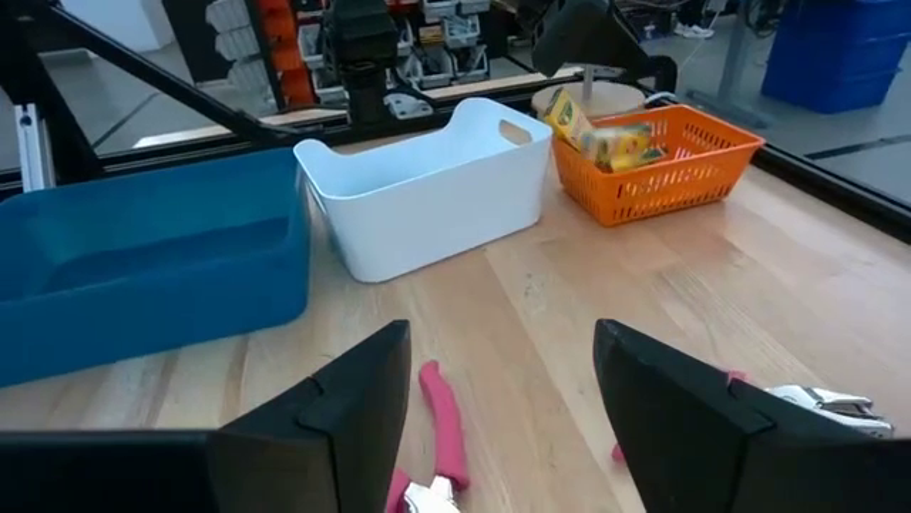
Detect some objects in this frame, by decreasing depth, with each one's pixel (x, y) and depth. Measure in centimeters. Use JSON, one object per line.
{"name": "blue plastic bin", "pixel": [841, 94], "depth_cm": 257.6}
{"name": "blue plastic bin", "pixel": [820, 57], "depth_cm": 254.9}
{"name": "white plastic bin", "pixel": [248, 76], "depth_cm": 244.3}
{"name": "white plastic bin", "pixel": [238, 43], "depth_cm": 232.1}
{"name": "white plastic bin", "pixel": [478, 70], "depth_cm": 217.0}
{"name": "white plastic bin", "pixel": [429, 79], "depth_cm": 214.5}
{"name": "white plastic bin", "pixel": [460, 32], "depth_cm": 205.5}
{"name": "yellow packet", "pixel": [570, 121], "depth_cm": 42.0}
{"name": "blue plastic bin", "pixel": [113, 270], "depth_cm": 41.2}
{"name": "yellow packet", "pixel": [615, 148], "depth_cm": 39.8}
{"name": "orange plastic basket", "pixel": [706, 156], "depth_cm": 37.2}
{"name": "white plastic bin", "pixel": [397, 208], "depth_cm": 33.0}
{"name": "red-handled pliers", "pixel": [450, 472], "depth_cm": 21.7}

